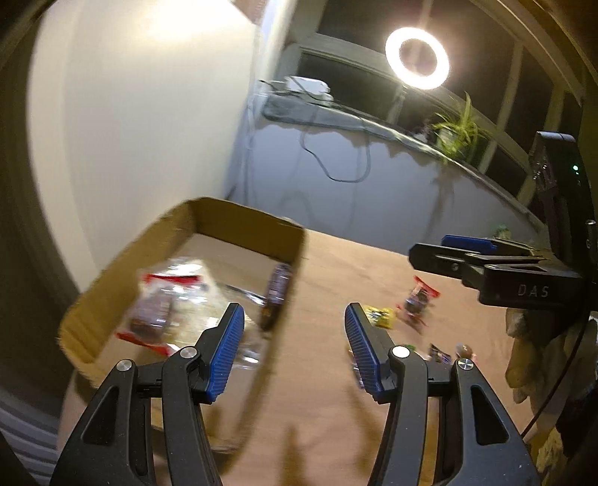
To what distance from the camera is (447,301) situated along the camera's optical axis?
0.337 meters

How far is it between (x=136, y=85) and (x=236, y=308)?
245mm

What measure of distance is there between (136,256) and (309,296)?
21.2cm

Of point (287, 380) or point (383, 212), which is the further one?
point (383, 212)

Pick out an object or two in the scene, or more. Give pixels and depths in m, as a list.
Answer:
- dark purple packet [278, 288]: 0.234 m
- tan table [336, 411]: 0.175 m
- red-and-purple wrapper [417, 301]: 0.287 m
- yellow packet [381, 316]: 0.275 m
- cardboard box [246, 224]: 0.305 m

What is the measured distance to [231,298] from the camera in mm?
250

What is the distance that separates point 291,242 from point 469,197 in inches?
32.80

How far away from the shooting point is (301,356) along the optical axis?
0.218 meters

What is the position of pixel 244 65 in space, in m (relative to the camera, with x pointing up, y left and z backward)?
(0.453, 0.125, -0.430)

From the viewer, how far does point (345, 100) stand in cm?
122.9

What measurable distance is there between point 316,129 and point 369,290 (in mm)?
540

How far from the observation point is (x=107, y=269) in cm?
16.2

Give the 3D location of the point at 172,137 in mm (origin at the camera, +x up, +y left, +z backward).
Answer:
(162, 179, -274)

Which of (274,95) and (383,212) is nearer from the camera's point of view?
(274,95)

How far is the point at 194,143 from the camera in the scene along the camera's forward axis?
1.172ft

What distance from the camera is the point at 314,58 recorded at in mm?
1055

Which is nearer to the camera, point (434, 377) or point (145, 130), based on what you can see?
point (434, 377)

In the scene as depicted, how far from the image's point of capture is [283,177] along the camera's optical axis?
755 mm
